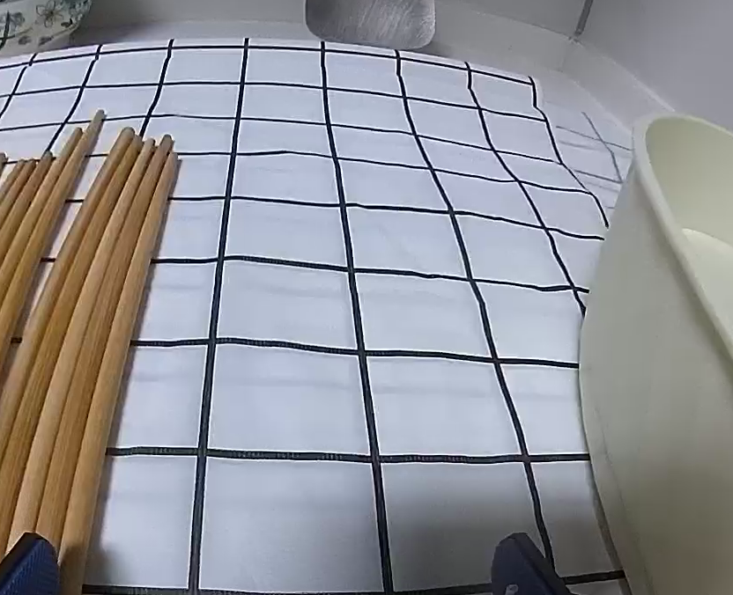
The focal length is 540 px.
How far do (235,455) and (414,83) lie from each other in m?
0.265

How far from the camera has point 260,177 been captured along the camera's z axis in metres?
0.231

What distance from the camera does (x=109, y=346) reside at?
0.148m

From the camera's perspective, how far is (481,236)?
228mm

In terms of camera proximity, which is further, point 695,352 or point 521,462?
point 521,462

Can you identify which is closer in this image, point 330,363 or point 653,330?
point 653,330

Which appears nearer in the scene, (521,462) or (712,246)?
(521,462)

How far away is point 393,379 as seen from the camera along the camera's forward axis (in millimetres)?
165

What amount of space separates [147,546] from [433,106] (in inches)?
11.11

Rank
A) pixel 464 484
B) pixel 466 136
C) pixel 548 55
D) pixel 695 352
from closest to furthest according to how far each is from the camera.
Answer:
pixel 695 352
pixel 464 484
pixel 466 136
pixel 548 55

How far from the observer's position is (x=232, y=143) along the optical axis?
9.78 inches

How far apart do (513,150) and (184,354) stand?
0.228 meters

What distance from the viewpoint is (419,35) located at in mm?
371

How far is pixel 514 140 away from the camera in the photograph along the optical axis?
30.9 cm

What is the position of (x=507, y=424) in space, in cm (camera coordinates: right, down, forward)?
(4.5, 3.8, 16.1)

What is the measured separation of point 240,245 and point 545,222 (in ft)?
0.468

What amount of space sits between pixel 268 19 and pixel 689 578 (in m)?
0.472

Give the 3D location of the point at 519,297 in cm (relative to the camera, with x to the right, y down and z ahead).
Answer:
(6.0, -0.2, 20.6)

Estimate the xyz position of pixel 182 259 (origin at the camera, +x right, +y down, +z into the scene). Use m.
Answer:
(-0.065, -0.015, 0.185)

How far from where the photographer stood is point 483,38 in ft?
1.520

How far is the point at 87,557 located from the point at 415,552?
8.2 cm

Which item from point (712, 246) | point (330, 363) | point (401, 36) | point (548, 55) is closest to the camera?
point (330, 363)

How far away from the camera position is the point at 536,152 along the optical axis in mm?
307
